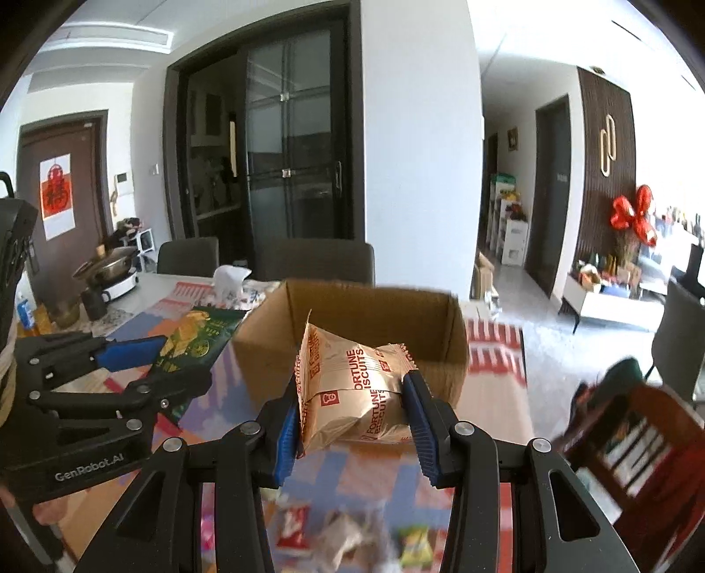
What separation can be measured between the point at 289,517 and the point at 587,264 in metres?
2.56

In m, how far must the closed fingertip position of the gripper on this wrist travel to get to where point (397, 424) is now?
0.03

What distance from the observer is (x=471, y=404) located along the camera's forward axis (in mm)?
352

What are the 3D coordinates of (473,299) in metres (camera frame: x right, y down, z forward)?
(0.691, -0.027, 1.509)

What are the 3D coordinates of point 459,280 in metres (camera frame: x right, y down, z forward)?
(0.570, -0.125, 1.427)

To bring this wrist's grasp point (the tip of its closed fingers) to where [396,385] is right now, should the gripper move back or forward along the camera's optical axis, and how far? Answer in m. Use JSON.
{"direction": "back", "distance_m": 0.021}

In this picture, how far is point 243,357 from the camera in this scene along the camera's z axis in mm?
259

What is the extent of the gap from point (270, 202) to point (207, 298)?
4.024 feet

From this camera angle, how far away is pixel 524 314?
2.03 m

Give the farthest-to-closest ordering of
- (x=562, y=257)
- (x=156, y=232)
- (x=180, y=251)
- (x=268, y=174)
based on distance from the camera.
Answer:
(x=562, y=257) > (x=156, y=232) > (x=268, y=174) > (x=180, y=251)

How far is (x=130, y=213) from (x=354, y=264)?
2.35 m

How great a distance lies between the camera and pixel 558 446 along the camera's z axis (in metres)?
0.29

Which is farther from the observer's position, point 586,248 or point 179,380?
point 586,248

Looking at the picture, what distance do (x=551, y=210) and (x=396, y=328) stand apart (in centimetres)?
310.7

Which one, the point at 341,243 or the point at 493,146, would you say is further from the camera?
the point at 493,146

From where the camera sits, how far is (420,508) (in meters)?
0.22

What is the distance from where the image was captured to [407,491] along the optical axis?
0.24 meters

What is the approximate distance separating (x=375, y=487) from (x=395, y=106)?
1.46 metres

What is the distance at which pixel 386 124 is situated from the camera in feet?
3.74

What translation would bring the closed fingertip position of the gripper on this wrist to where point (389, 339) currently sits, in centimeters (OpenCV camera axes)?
(4.5, 1.4, 25.0)

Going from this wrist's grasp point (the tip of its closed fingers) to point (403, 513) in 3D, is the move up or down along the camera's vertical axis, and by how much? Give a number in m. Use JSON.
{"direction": "down", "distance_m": 0.181}

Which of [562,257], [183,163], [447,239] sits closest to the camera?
[447,239]

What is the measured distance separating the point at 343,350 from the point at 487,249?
4100mm

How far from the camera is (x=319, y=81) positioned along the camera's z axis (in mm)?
1167

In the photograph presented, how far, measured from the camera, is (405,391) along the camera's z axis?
0.10 meters

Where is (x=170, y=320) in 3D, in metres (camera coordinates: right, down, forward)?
(-0.477, 0.042, 0.577)
